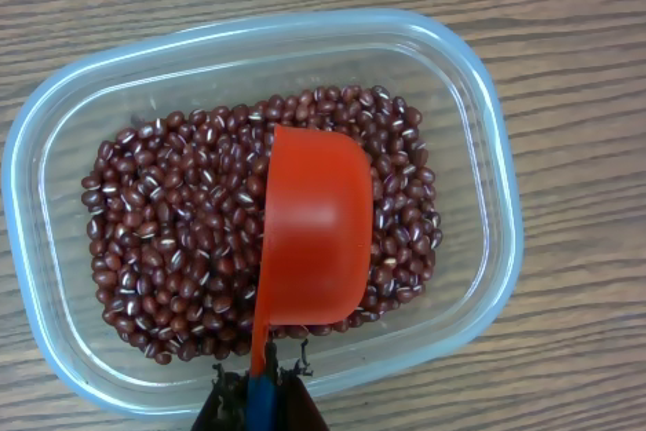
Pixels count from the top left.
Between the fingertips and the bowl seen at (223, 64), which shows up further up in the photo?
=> the bowl seen at (223, 64)
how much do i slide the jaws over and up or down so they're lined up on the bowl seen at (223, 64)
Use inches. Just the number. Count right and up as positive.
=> -0.6, 2.4
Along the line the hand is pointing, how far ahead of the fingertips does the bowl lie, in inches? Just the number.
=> 3.2
